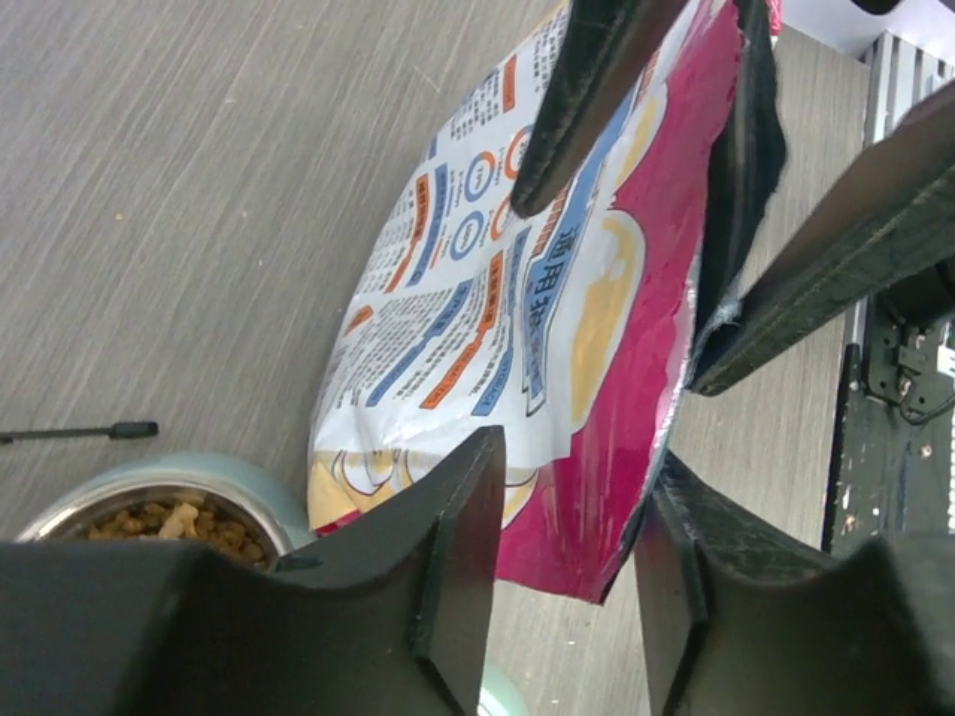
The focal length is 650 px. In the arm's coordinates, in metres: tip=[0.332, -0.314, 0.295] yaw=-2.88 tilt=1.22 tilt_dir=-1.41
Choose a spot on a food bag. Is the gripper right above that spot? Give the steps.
Food bag: pixel (520, 321)
Going straight down, the gripper lands at: (560, 439)
Gap right in the picture ≈ -0.002 m
Gap up in the picture ≈ 0.047 m
Picture right, in the arm's axes = (cos(yaw), sin(yaw)) = (cos(-2.88), sin(-2.88)) = (-0.966, -0.259)
Picture up, in the arm's axes = (-sin(yaw), cos(yaw)) = (0.259, -0.966)
Move = gap right × picture right + gap up × picture up = -0.002 × (-0.966, -0.259) + 0.047 × (0.259, -0.966) = (0.014, -0.045) m
Goal = tip + move = (0.332, -0.314) + (0.014, -0.045) = (0.346, -0.359) m
Length of the move = √(0.014² + (-0.045)²) = 0.047 m
Lined up (within 0.02 m)? 0.047 ≥ 0.02, so no
